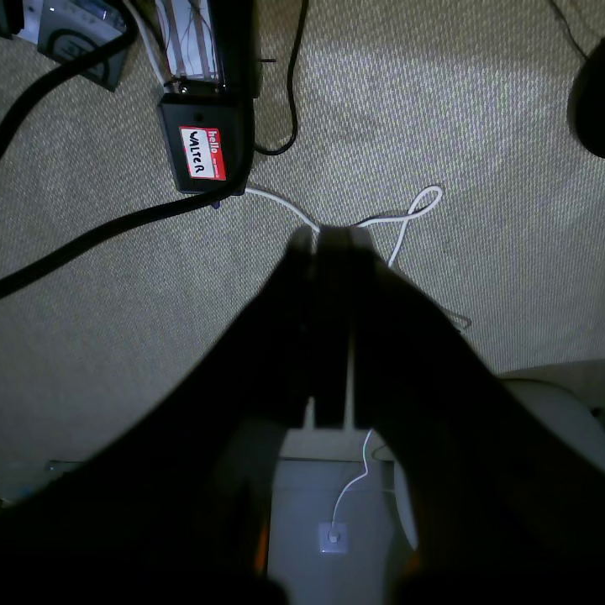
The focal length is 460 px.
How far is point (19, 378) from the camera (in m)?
1.202
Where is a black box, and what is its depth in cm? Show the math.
Pixel: (200, 152)
Endpoints: (200, 96), (204, 191)
Apparent size = √((204 − 200)² + (191 − 96)²) = 95 px
Real size ≈ 13.5 cm
Depth = focal length × real size ÷ apparent size = 460 × 13.5 ÷ 95 = 65.4 cm
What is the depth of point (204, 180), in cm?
68.5
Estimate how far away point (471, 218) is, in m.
0.876
